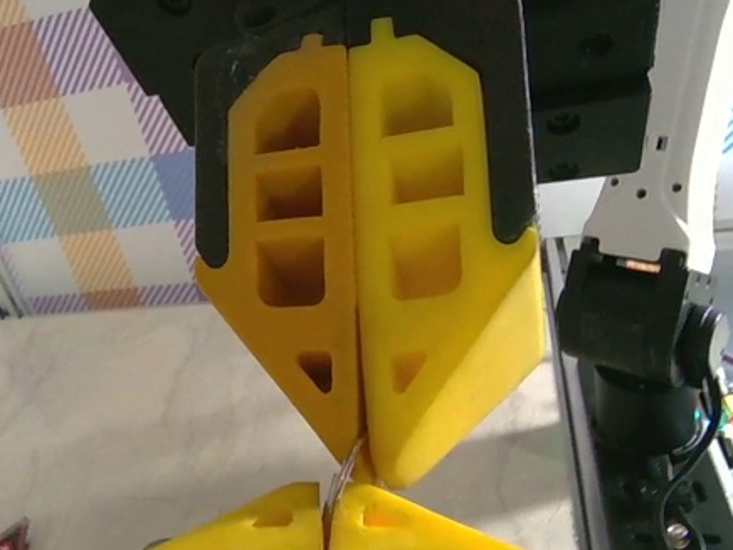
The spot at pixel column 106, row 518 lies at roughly 0.495 m from the camera.
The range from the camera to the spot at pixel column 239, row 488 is 0.498 m.
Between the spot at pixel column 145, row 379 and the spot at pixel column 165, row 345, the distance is 0.058 m.
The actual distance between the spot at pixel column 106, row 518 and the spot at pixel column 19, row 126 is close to 0.524 m.
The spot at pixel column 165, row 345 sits 0.704 m from the camera.
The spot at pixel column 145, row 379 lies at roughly 0.654 m from the camera.
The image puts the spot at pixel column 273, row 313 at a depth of 0.094 m.
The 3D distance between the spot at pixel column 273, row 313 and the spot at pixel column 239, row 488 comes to 0.442 m.
